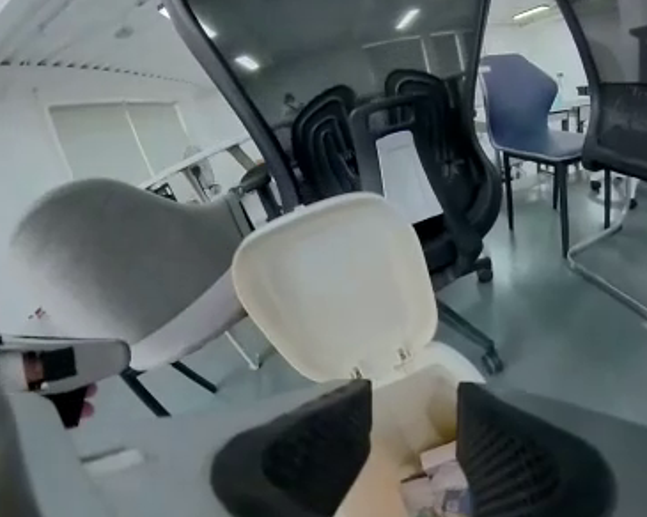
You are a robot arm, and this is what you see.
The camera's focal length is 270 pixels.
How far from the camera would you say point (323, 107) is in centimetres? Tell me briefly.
Looking through the camera, point (323, 107) is about 42.5 cm away.
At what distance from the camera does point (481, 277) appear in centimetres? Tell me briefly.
The depth of point (481, 277) is 89.4 cm.
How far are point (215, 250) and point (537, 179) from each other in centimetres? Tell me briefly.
Between point (215, 250) and point (537, 179), the distance is 197.7 cm.
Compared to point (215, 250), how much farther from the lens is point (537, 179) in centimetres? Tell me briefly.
The depth of point (537, 179) exceeds that of point (215, 250) by 90.7 cm.
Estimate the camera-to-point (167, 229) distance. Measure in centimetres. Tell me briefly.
Measured from the camera, point (167, 229) is 42.7 cm away.
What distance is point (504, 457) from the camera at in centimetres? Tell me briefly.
The distance between the lens and point (504, 457) is 5.7 cm.
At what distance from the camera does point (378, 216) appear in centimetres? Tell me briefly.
Along the camera's viewing axis, point (378, 216) is 24.3 cm out.
